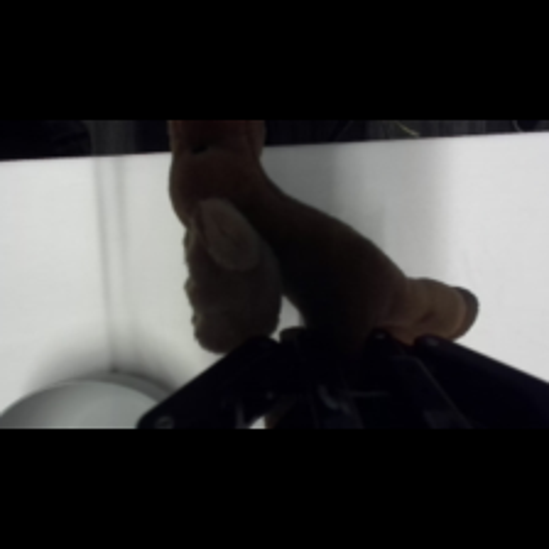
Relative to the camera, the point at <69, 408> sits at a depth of 27 centimeters.
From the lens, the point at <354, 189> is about 28 centimeters away.
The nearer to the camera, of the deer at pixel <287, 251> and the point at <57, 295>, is the deer at pixel <287, 251>.
